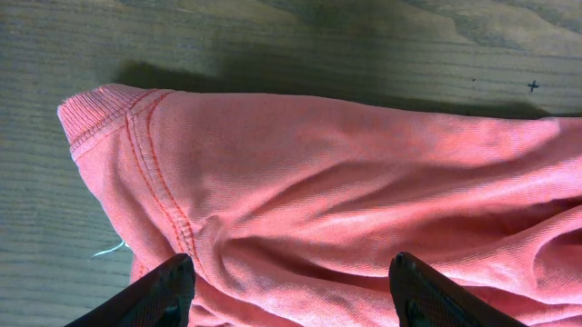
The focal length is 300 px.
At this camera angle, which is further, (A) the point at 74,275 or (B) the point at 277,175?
(A) the point at 74,275

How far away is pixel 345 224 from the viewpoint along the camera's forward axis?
5.76 inches

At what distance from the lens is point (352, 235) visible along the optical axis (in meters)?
0.149

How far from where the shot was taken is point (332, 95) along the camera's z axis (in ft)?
0.496

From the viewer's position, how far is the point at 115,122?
12.4cm

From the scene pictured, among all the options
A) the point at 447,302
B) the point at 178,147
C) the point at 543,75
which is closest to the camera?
the point at 447,302

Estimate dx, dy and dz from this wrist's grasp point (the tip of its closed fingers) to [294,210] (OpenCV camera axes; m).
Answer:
(0.002, -0.012, 0.046)

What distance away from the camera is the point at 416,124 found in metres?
0.148

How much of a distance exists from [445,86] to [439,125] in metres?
0.022

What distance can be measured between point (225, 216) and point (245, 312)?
2.12 inches

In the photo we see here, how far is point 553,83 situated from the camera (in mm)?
157

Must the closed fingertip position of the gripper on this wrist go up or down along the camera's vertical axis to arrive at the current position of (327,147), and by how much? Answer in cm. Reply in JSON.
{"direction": "up", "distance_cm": 4.1}

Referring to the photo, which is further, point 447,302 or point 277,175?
point 277,175

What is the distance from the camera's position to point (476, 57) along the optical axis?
0.500 ft

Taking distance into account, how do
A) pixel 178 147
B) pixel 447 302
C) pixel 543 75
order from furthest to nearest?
pixel 543 75 > pixel 178 147 > pixel 447 302

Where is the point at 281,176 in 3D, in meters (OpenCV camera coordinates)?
(-0.005, 0.006, 0.137)

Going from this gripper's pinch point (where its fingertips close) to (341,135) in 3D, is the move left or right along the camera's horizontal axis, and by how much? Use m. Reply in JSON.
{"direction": "right", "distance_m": 0.024}

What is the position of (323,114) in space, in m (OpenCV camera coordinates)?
(0.014, -0.023, 0.140)

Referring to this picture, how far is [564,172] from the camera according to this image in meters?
0.149

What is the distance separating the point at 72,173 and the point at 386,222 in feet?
0.530

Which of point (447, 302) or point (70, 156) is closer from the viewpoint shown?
point (447, 302)

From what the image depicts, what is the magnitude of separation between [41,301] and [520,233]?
0.255 meters

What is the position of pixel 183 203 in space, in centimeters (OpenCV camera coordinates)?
(-5.0, 1.8, 13.5)

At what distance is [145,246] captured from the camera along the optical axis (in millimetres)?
138

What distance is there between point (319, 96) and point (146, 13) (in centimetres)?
9.2

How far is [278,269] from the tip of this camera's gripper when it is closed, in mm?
52

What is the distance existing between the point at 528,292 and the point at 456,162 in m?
0.076
